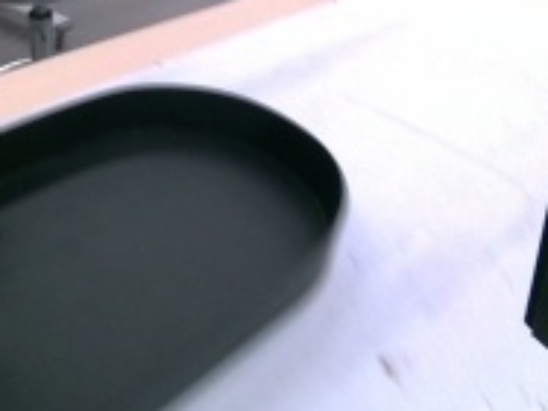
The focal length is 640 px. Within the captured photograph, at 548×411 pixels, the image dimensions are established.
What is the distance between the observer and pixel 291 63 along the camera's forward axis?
1.520ft

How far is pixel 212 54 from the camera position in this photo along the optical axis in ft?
1.502

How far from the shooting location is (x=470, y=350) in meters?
0.284

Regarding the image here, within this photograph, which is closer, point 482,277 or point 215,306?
point 215,306

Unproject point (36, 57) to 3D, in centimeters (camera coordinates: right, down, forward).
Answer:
(-50.1, -31.4, 127.2)

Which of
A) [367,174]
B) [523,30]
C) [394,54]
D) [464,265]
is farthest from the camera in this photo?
[523,30]

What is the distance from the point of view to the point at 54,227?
294 millimetres

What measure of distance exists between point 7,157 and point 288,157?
0.147 metres

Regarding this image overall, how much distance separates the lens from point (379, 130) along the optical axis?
40.9 centimetres

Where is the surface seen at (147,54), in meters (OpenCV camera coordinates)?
(-0.097, -0.116, 0.475)

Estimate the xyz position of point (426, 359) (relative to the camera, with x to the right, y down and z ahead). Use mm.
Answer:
(60, 62, 276)

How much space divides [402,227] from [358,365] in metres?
0.095

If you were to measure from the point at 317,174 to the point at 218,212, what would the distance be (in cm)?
5.4

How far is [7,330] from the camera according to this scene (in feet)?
0.807

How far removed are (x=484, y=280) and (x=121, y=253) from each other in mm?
170

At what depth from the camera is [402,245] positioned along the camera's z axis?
1.080 feet

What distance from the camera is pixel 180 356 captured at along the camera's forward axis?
0.720ft

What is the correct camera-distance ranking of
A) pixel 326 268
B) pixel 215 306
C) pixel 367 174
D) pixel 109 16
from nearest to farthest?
pixel 215 306 → pixel 326 268 → pixel 367 174 → pixel 109 16

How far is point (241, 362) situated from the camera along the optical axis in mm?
257

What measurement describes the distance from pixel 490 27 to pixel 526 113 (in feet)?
0.458

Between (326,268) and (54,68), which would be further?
(54,68)

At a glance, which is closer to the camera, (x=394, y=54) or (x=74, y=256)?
(x=74, y=256)

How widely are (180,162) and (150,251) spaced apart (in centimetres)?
7.1
